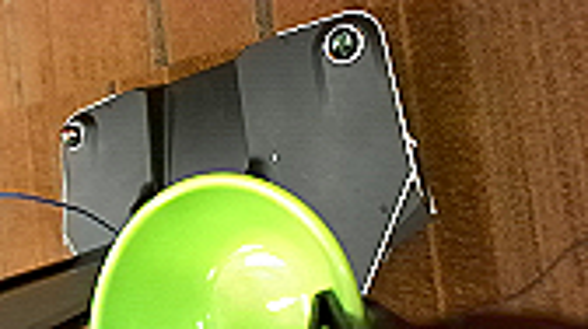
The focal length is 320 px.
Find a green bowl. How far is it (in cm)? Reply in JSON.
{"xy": [229, 264], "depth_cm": 17.3}
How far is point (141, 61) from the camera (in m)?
0.906
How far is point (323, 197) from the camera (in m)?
0.453
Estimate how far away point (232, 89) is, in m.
0.530
